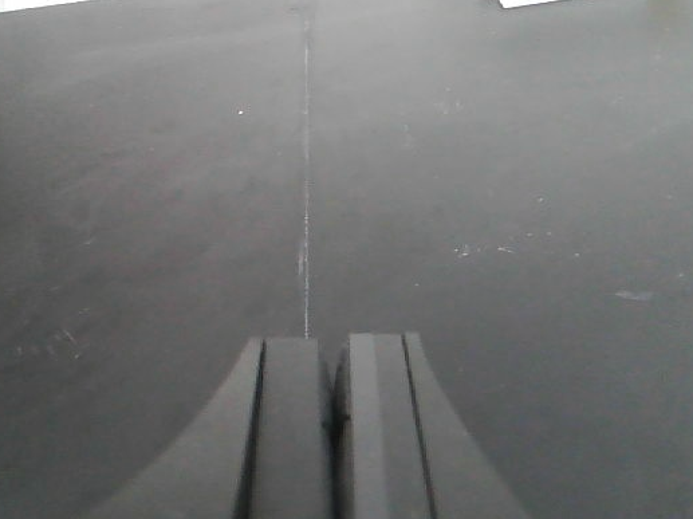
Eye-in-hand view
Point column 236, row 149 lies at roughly 451mm from the camera.
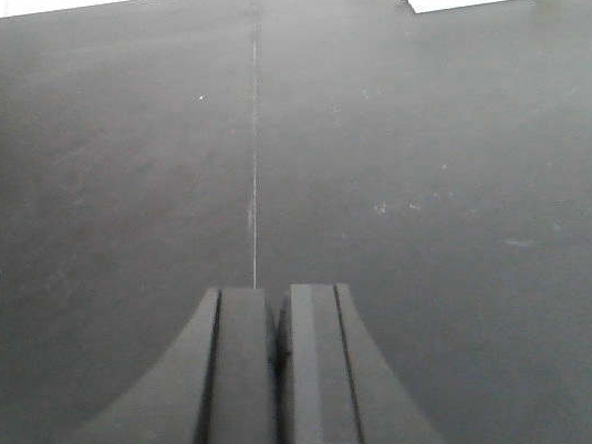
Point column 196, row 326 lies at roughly 100mm from the camera.
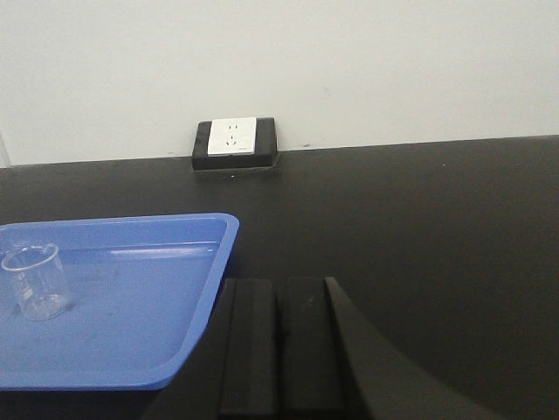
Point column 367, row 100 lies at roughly 793mm from the camera.
